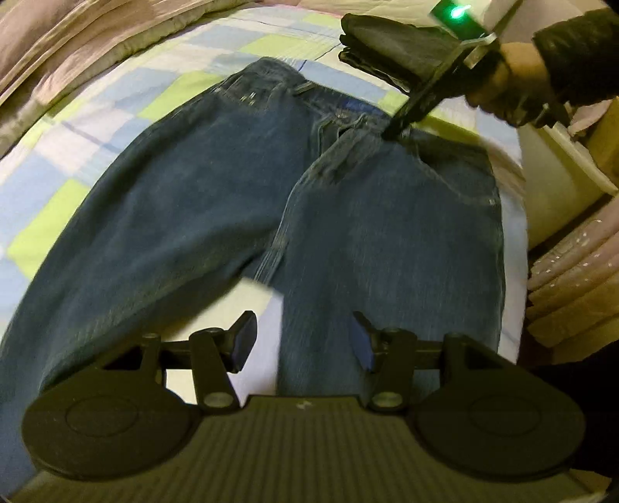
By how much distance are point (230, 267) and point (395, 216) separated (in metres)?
0.161

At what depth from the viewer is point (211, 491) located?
0.036 metres

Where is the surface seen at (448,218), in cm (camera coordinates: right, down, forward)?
(14.8, -4.4, 28.1)

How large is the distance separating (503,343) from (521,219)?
0.192 meters

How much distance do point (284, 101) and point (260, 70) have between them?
0.335 feet

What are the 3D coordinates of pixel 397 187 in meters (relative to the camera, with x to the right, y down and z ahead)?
(0.094, -0.076, 0.291)

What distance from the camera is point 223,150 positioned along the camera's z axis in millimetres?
299

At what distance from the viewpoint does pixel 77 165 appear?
0.291 metres

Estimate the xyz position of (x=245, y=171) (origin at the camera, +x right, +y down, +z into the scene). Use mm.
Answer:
(-65, -90, 283)

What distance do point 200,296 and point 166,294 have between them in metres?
0.029

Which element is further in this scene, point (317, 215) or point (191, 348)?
point (317, 215)

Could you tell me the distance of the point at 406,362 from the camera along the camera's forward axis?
8.1 centimetres

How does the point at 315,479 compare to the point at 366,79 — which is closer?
the point at 315,479

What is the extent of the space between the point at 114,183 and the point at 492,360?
35.9cm

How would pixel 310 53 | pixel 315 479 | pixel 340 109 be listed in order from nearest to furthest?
pixel 315 479 < pixel 340 109 < pixel 310 53

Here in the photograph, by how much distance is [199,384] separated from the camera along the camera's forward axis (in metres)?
0.070

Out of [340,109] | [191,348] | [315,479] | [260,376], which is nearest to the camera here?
[315,479]

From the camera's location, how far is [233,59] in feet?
1.457

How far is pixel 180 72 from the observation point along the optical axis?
0.413 metres

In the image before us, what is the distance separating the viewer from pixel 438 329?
22.0 cm

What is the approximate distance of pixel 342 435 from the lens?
52 mm

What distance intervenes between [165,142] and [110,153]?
9.1cm

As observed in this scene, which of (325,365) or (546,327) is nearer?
(325,365)
